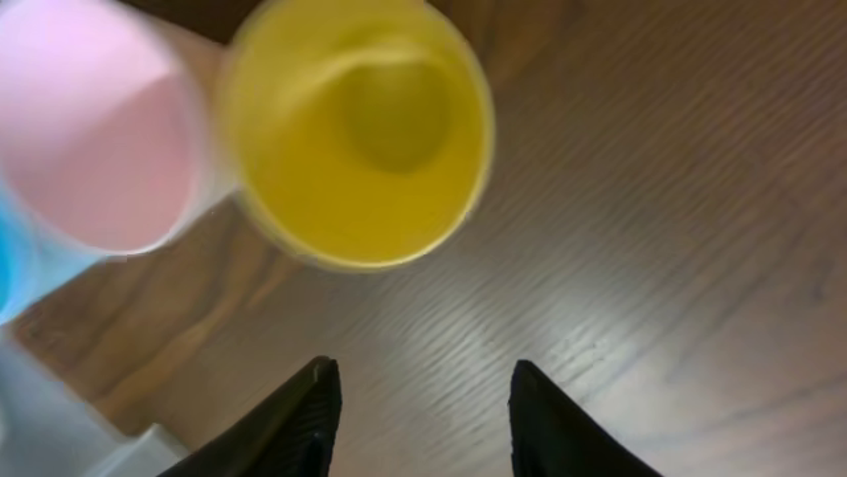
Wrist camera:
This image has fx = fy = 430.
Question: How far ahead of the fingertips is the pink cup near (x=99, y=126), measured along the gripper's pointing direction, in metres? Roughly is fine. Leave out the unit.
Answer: 0.06

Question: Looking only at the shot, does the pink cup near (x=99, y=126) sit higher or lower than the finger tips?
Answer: higher

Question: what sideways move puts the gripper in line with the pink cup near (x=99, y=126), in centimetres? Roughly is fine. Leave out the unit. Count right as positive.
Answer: -10

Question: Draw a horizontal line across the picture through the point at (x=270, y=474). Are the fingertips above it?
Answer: yes

